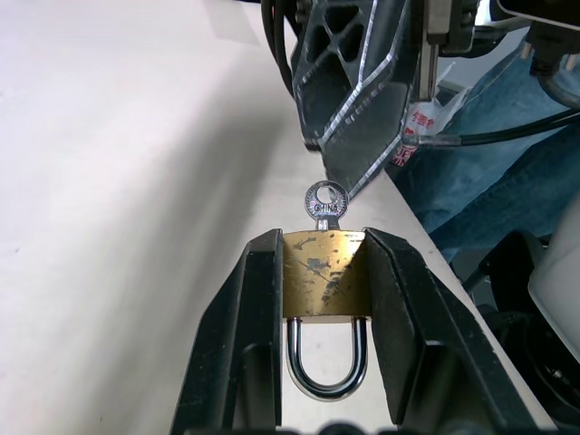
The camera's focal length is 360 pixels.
### Work out how far point (30,371) is from the camera's viewpoint.
About 159mm

### please estimate depth for the brass padlock seen at (324,274)
About 90mm

### What depth does the camera see point (100,212) at?
About 221mm

### What's the range from the camera to point (305,121)?
About 92mm

### which one is more distant point (52,393) or point (92,318)
Point (92,318)

